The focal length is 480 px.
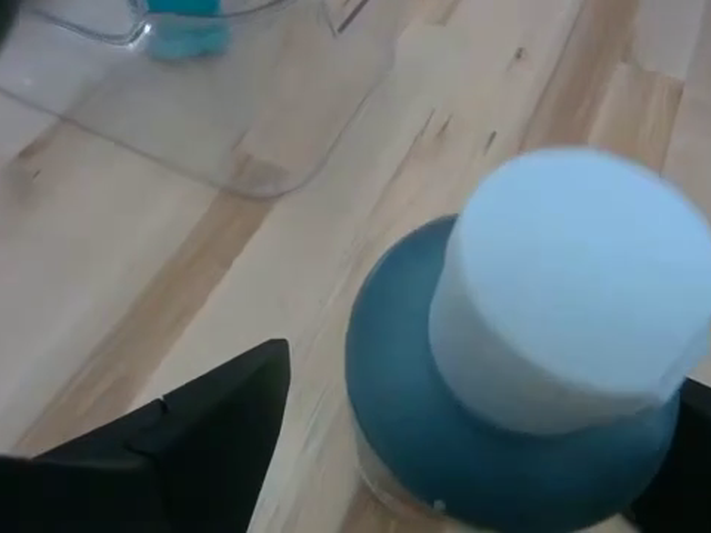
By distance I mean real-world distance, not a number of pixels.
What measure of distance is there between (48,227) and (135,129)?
0.222 feet

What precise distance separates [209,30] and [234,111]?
0.176 ft

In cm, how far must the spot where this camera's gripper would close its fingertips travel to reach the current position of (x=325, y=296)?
11.8

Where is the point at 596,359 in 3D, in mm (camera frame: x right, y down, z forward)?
(22, 9, 42)

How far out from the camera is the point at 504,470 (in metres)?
0.063

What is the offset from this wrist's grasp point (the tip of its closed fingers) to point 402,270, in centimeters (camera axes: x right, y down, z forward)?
(-1.3, -2.0, -3.1)

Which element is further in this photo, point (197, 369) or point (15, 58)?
point (15, 58)

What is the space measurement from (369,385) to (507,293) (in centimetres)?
3.4

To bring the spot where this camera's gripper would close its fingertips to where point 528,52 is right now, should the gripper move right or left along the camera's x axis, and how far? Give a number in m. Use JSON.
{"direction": "right", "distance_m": 0.090}

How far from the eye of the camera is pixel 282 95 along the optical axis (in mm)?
281

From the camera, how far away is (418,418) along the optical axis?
0.067m

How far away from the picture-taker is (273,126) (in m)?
0.270

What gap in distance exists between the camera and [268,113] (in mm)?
274

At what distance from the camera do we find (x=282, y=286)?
224 millimetres

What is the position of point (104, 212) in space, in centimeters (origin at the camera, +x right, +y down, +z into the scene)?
(-12.1, -2.6, 24.5)

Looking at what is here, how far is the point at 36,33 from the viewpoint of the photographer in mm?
306

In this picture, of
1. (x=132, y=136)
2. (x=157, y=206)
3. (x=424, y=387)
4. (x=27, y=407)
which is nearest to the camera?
(x=424, y=387)

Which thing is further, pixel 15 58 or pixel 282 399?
pixel 15 58

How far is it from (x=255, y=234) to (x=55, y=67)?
16.8cm

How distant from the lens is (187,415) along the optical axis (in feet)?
0.229

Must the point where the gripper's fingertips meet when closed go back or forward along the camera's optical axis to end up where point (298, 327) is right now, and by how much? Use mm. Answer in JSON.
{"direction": "forward", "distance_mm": 107}

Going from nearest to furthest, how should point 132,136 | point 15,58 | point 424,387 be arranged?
1. point 424,387
2. point 132,136
3. point 15,58

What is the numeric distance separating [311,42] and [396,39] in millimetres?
53

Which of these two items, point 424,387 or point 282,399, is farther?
point 282,399

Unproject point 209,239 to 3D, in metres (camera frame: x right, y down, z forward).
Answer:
(-0.069, -0.013, 0.236)

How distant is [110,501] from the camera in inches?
1.98

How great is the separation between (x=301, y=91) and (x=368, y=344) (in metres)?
0.239
